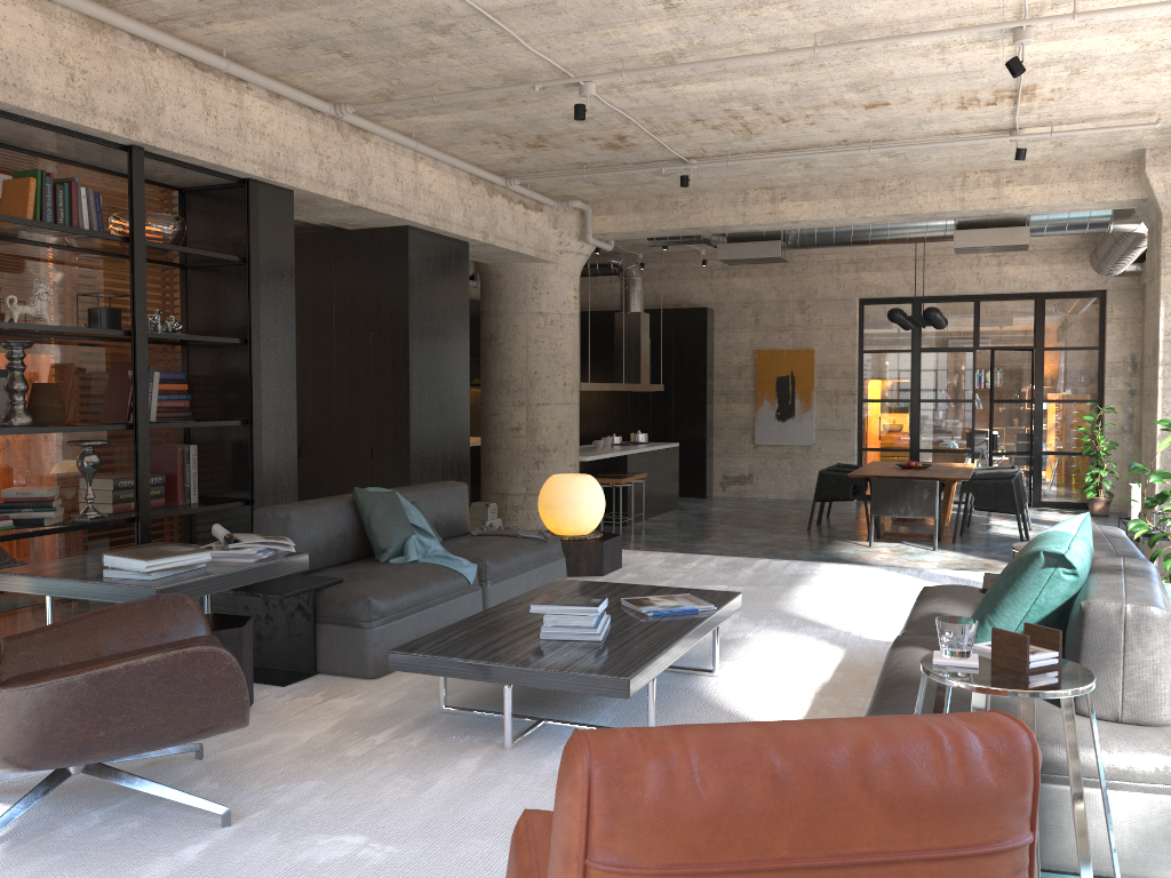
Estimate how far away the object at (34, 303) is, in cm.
541.6
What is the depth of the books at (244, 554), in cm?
405.7
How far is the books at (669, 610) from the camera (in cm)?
425.3
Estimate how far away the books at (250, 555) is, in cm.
404.3
